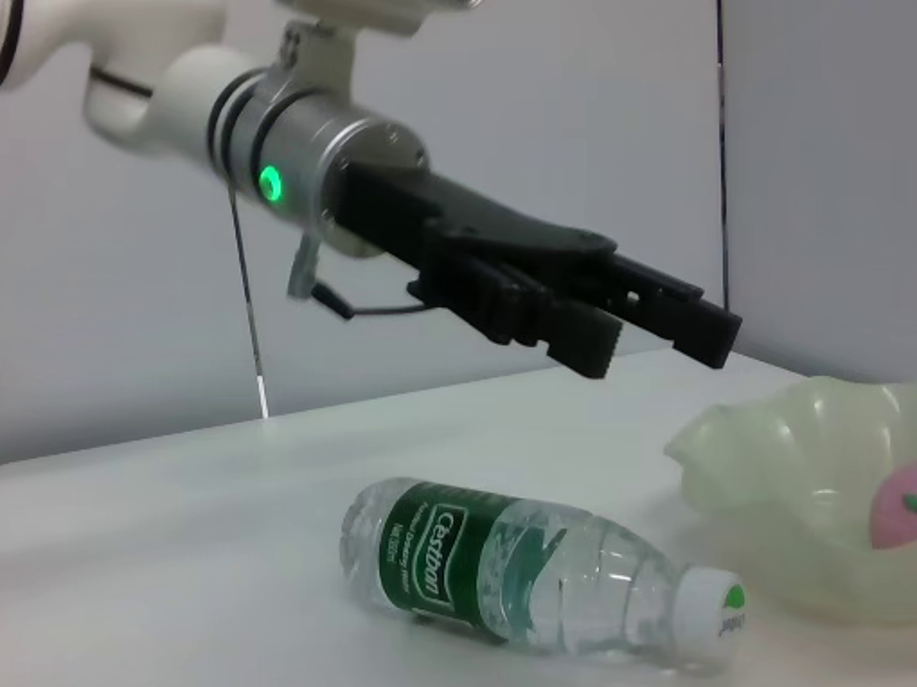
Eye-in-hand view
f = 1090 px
1. If a box is put right beside the white cap at 709,612 on its right-hand side in the picture, is it horizontally closer to the bottle at 542,576 than the white cap at 709,612 is? Format: JSON
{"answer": "no"}
2. If I'm facing the camera, should I look to my left or right of the white cap at 709,612 to find the bottle at 542,576? Format: JSON
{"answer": "right"}
